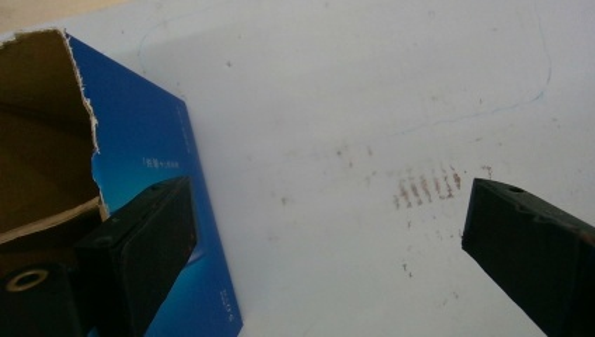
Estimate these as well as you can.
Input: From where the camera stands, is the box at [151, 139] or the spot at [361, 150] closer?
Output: box at [151, 139]
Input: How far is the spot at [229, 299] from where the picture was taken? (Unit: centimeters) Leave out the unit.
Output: 30.3
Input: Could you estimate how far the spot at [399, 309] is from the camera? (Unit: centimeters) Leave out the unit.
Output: 31.6
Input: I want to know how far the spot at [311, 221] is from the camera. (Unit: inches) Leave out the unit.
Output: 12.6
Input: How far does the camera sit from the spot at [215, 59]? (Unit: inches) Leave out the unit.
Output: 12.7
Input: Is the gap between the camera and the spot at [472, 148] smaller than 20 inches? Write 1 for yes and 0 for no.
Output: 1
